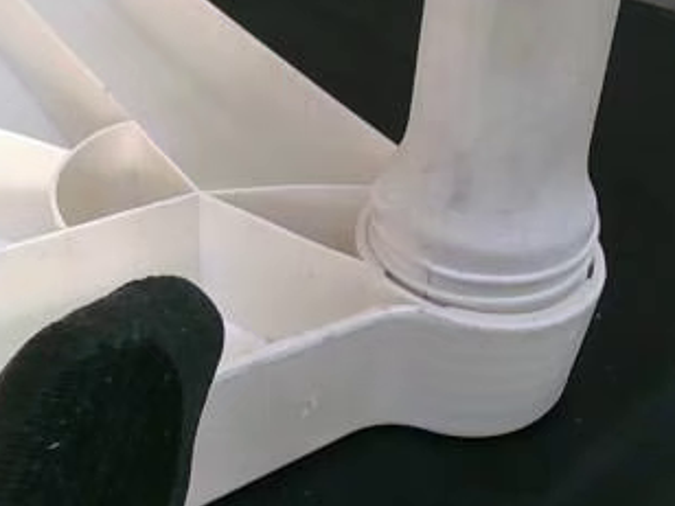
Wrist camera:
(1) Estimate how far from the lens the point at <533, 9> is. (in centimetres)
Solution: 17.9
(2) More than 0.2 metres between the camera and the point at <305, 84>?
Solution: Yes
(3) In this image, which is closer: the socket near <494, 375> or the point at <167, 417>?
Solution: point at <167, 417>
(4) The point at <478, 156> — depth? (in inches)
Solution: 7.9
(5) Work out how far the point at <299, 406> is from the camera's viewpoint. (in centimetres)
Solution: 20.6
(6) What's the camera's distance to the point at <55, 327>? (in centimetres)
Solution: 8.7
